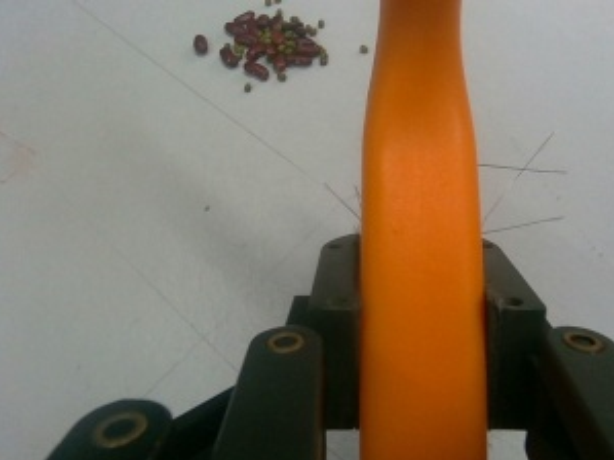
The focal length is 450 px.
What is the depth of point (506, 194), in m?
0.23
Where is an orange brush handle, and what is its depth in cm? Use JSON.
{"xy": [424, 339], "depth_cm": 7.8}
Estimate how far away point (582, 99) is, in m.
0.25
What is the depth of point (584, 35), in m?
0.27
